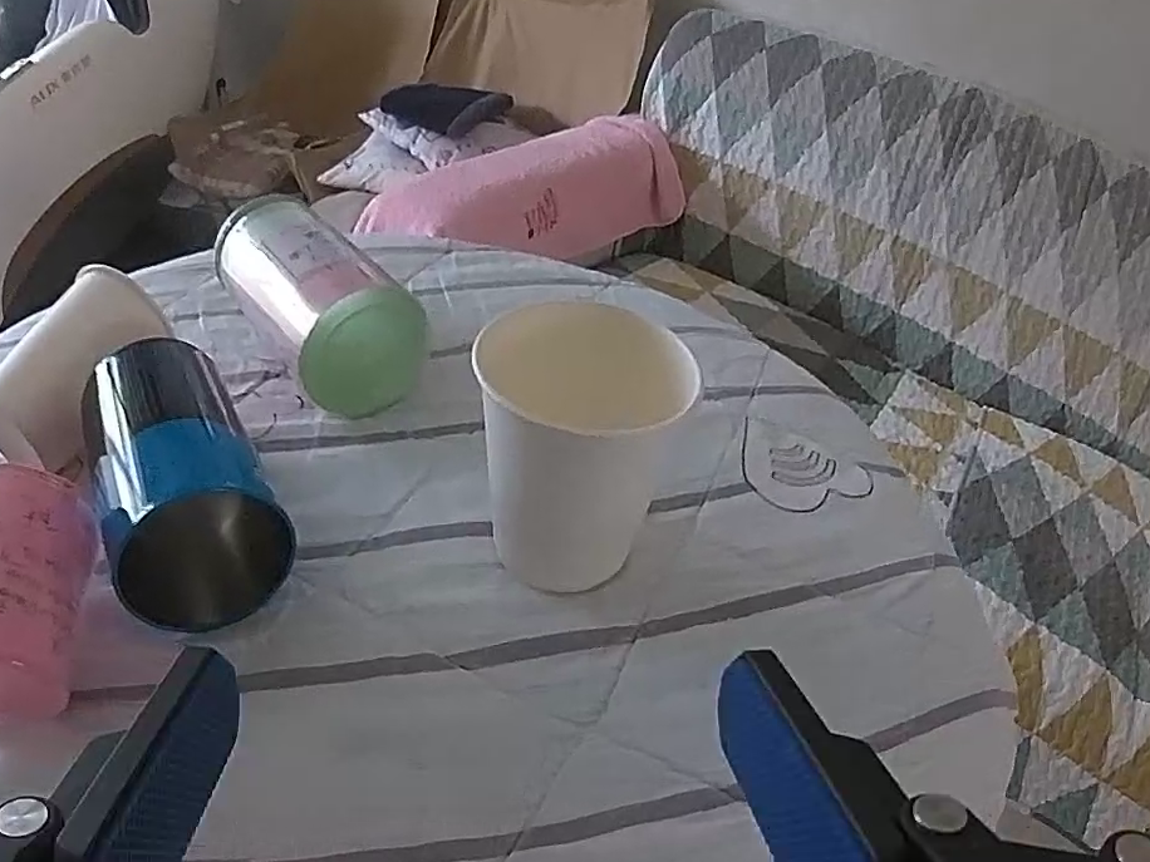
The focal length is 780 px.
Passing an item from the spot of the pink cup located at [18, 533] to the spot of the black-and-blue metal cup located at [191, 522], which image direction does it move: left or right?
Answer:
right
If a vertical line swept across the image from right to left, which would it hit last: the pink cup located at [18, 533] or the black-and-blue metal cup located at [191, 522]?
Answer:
the pink cup
